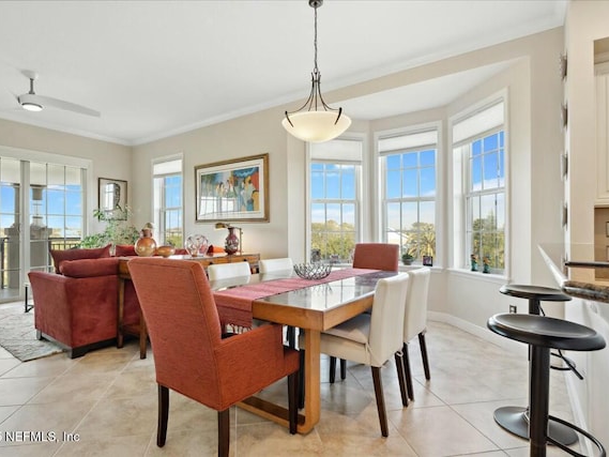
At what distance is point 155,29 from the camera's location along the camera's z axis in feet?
9.69

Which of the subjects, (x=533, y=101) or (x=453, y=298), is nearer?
(x=533, y=101)

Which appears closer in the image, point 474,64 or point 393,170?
point 474,64

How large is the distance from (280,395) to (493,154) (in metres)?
3.20

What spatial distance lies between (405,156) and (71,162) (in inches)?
223

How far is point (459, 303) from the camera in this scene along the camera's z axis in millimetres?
3835

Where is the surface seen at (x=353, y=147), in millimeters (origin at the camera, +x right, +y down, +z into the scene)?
(681, -1127, 4634)

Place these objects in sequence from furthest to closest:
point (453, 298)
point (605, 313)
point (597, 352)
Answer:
point (453, 298) → point (597, 352) → point (605, 313)

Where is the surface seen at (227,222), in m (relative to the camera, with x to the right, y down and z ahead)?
(-1.21, -0.10, 5.23)

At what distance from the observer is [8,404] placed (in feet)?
7.15

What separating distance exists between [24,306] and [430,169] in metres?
6.09

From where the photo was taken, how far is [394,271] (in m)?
3.39

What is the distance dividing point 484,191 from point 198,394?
3.51 metres

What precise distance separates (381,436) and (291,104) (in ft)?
12.8

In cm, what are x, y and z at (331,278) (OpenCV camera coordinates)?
(21, 40, 265)

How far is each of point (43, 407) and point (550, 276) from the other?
12.8 ft

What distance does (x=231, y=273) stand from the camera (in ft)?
9.30

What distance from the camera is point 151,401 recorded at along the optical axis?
222 centimetres

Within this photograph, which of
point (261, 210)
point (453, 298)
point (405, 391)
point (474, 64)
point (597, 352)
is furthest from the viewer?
point (261, 210)

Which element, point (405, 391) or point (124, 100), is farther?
point (124, 100)

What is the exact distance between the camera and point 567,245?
92.6 inches

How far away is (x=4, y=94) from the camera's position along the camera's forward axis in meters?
4.35

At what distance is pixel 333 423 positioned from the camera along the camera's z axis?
1.96m
